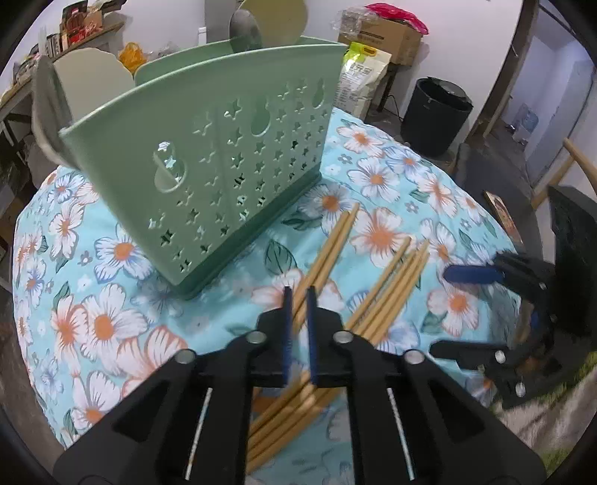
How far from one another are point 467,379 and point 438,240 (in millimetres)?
142

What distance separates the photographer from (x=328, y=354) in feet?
0.243

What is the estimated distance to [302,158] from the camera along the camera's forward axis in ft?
0.614

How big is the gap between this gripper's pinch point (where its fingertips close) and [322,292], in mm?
39

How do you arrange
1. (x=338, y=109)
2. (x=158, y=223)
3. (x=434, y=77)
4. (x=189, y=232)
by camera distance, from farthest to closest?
(x=434, y=77) > (x=338, y=109) > (x=189, y=232) > (x=158, y=223)

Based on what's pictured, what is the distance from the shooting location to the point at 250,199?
15.8 cm

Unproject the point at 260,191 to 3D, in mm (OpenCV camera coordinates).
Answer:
(-29, -33, 162)

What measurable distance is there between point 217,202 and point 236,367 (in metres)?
0.096

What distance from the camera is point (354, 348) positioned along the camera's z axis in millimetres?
72

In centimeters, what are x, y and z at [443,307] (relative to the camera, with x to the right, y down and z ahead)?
(12.8, 6.3, 16.8)

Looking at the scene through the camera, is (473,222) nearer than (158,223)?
No

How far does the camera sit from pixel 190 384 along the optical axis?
0.055 m

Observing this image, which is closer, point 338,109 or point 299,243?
point 299,243

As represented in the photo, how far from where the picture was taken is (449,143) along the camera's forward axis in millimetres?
1135

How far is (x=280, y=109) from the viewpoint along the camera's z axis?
0.401 ft

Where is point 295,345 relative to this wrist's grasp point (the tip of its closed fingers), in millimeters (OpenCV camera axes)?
(-3, 37, 10)

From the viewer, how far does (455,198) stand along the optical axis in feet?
0.831

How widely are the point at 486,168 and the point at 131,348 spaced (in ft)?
2.653

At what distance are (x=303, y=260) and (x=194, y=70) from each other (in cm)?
14.7

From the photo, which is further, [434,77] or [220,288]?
[434,77]

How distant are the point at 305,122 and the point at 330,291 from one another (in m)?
0.128

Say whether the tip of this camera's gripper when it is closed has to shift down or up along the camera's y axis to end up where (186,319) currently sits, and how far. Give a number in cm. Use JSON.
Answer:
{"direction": "down", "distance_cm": 2.0}

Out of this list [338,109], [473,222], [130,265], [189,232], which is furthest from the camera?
[338,109]

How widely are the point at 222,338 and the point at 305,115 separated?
161mm

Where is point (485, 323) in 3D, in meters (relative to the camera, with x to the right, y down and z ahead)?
(0.182, 0.084, 0.158)

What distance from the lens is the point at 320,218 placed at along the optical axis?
201 millimetres

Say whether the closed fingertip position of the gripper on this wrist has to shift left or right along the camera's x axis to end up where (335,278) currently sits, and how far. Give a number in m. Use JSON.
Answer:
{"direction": "right", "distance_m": 0.027}
